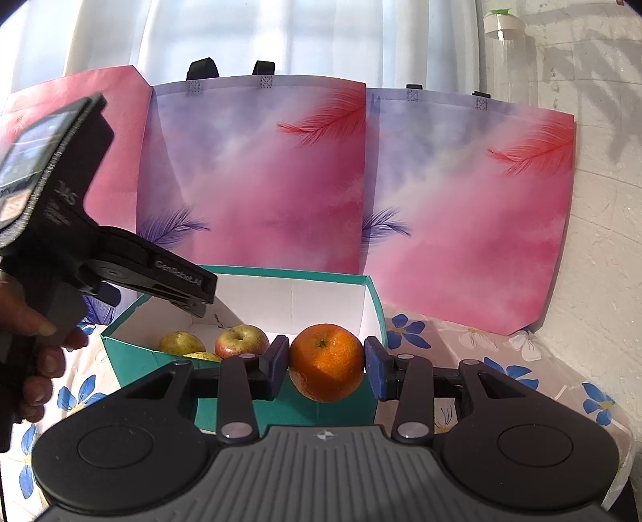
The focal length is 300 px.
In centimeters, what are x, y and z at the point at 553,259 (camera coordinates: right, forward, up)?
(37.1, 38.1, 1.9)

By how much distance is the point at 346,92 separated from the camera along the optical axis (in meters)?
0.432

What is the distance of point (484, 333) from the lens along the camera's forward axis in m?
0.464

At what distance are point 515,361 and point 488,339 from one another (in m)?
0.068

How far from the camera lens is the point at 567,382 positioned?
1.057 feet

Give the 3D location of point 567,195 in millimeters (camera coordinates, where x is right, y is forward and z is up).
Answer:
(388, 347, 121)

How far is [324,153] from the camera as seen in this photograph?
463 millimetres

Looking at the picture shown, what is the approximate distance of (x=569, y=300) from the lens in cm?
37.3

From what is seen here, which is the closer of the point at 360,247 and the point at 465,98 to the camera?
the point at 465,98

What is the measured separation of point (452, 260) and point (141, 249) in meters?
0.467

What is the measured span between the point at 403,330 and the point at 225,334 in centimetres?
28.2

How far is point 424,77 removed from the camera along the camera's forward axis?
1.512 ft

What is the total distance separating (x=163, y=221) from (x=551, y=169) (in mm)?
642

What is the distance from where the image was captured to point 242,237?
49.1 cm

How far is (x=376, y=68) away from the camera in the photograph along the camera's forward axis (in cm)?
45.0

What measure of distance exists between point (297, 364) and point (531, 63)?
62.5 cm

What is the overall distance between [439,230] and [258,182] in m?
0.313

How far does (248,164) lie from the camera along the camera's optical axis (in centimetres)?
44.9

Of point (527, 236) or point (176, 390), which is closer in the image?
point (176, 390)

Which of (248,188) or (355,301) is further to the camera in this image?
(248,188)

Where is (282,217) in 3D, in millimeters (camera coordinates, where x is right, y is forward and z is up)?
(-69, 491, 91)
